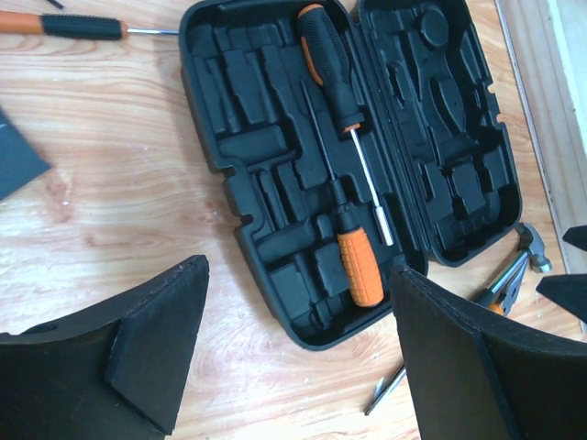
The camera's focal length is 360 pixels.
(1) Trimming a strip off just one side edge, which side, left or right, would you crop to cut out the orange-handled screwdriver at (359, 261) but keep the thin screwdriver at (70, 27)?
Solution: right
(2) To nest the thin screwdriver at (70, 27) onto the orange-handled screwdriver at (359, 261), which horizontal direction must the thin screwdriver at (70, 27) move as the camera sees it: left or right?
Solution: right
